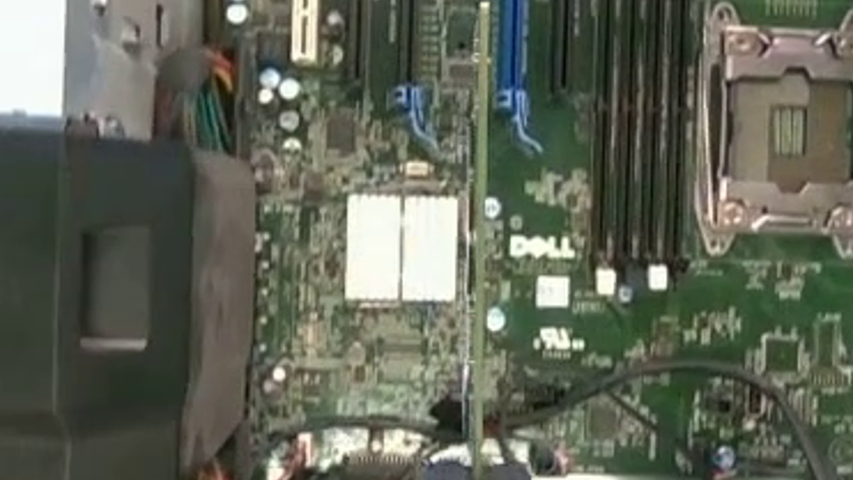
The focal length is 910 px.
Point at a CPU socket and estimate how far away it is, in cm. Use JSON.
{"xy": [789, 159], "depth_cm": 37.2}
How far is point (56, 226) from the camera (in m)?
0.22
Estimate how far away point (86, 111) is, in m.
0.23
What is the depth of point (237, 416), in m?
0.33
